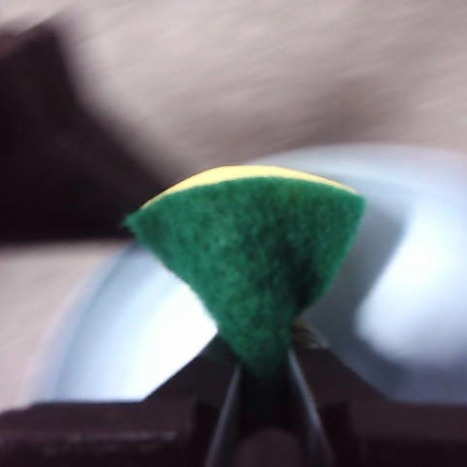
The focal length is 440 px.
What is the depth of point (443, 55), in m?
0.312
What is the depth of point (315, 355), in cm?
9.8
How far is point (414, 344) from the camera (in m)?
0.236
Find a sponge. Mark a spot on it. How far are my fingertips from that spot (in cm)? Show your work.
Where the fingertips would meet: pixel (263, 316), depth ≈ 13.4 cm
Sponge: pixel (257, 237), depth ≈ 10.0 cm
Ahead = object depth - fingertip depth = 10.0 - 13.4 = -3.4 cm
Right of the fingertips ≈ -0.1 cm
Down from the fingertips ≈ -2.5 cm
Distance = √(ahead² + right² + down²) = √((-3.4)² + (-0.1)² + (-2.5)²) = 4.2 cm
